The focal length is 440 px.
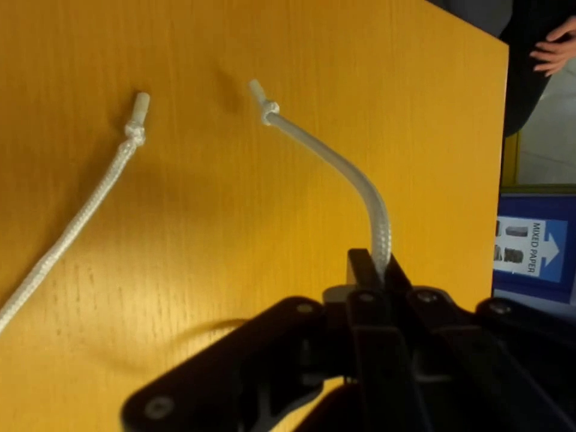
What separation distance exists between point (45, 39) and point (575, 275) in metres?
2.011

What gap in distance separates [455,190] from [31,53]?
34.2 centimetres

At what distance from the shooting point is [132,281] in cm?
23.1

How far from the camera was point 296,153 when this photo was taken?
0.955 ft

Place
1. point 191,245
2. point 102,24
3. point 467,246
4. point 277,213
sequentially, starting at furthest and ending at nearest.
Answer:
point 467,246, point 277,213, point 191,245, point 102,24

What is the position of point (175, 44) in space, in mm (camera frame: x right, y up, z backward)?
(-60, 93, -238)

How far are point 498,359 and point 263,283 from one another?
0.199 m

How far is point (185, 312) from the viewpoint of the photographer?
25.0cm

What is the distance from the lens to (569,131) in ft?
9.384

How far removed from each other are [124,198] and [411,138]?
23.6 cm

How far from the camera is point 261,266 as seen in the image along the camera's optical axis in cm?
28.0

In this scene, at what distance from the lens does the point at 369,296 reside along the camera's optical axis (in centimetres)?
12.6

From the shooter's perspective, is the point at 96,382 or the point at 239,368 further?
the point at 96,382

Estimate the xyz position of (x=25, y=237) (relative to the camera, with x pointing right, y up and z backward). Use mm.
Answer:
(-119, -10, -201)

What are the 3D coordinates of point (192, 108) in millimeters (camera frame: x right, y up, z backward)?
(-53, 60, -246)

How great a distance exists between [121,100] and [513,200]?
2.075 metres

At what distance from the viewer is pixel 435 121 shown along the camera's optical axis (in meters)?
0.379

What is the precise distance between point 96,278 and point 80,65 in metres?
0.104

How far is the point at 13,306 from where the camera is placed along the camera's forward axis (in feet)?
0.647

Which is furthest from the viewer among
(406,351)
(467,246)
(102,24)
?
(467,246)

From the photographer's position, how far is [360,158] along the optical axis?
0.327m

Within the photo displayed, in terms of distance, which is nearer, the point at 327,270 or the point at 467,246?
the point at 327,270

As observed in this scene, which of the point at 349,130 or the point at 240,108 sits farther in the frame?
the point at 349,130
